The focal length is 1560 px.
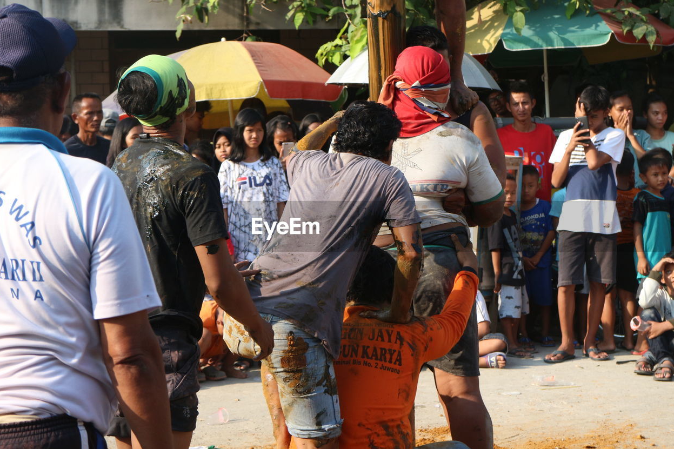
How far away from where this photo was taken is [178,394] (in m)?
5.65

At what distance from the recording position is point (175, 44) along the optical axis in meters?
23.1

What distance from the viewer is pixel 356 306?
6.61m

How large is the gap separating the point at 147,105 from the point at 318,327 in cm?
107

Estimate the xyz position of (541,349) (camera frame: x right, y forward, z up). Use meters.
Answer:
(1.94, 14.80, -1.18)

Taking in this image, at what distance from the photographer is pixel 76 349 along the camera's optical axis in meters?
3.46

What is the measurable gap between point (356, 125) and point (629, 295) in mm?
8875

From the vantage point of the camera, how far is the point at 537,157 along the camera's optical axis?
49.7ft

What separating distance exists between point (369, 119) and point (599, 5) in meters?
11.2

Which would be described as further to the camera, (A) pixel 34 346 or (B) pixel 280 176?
(B) pixel 280 176

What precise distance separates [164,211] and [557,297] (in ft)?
32.3

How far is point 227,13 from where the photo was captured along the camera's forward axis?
68.5 ft

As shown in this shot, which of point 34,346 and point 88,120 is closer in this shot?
point 34,346

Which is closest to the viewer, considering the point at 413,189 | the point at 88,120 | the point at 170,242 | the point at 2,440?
the point at 2,440

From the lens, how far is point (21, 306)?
3.38 meters

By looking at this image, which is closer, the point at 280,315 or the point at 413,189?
the point at 280,315

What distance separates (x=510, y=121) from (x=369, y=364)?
9.55m

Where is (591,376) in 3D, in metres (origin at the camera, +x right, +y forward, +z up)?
(2.05, 12.62, -1.23)

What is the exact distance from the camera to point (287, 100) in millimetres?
21456

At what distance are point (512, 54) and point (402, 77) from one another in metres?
13.3

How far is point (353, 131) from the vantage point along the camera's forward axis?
255 inches

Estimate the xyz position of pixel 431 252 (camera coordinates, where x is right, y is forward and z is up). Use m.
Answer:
(0.43, 7.21, -0.13)

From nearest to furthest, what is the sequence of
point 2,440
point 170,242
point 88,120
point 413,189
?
point 2,440, point 170,242, point 413,189, point 88,120
